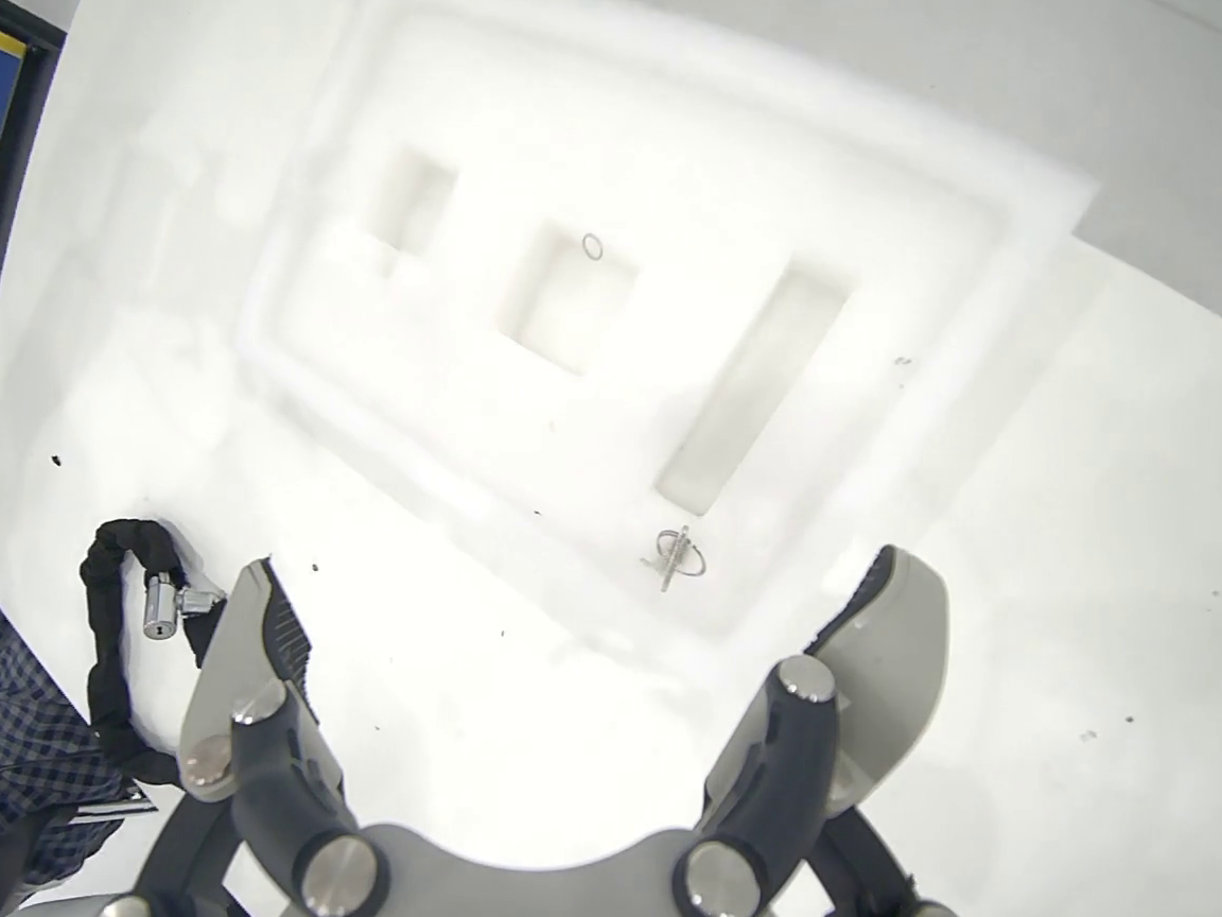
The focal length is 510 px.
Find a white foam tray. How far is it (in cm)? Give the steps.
Location: (592, 277)
Edge pixels: (501, 575), (752, 41)
Size in pixels = sqrt((752 - 501)**2 + (575 - 41)**2) = 590 px
Real size ~ 24.7 cm
Distance from the camera = focal length * real size / size in pixels = 510 * 24.7 / 590 = 21.4 cm
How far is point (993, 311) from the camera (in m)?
0.155
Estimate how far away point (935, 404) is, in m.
0.165
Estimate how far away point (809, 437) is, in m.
0.182
